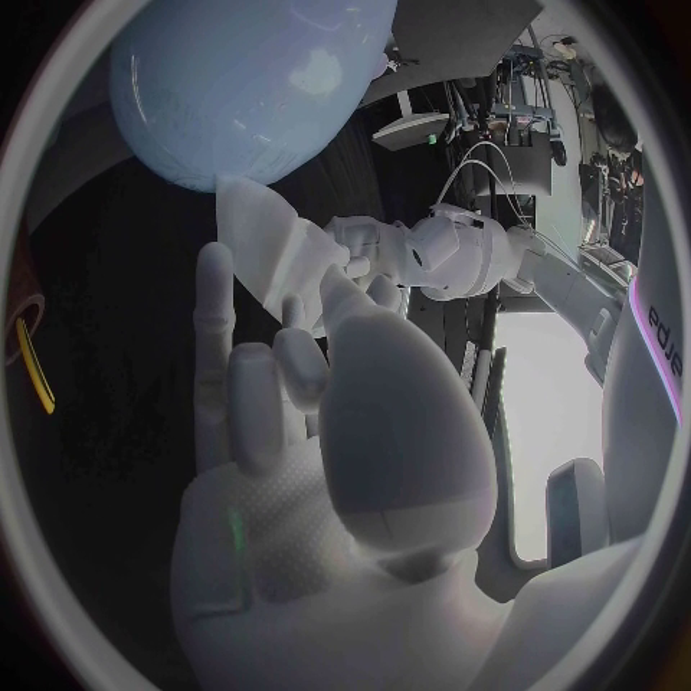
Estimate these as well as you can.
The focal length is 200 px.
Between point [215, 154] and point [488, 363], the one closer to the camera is point [215, 154].
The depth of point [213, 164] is 7 cm.
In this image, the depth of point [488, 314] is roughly 53 cm.
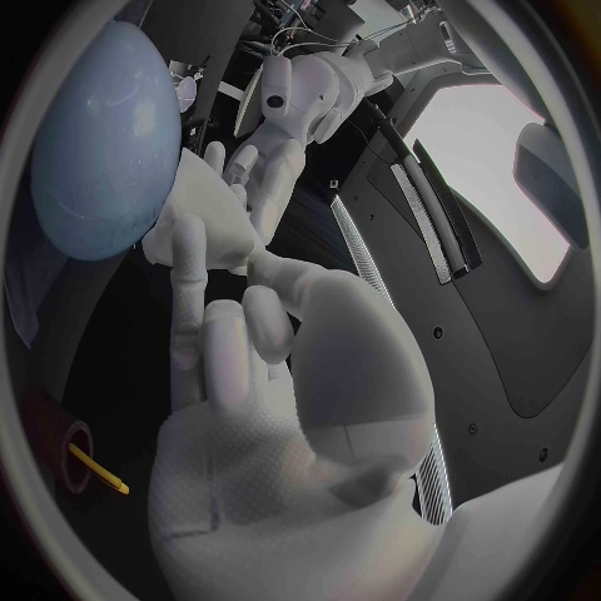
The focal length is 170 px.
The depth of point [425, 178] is 38 cm.
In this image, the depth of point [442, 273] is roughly 36 cm.
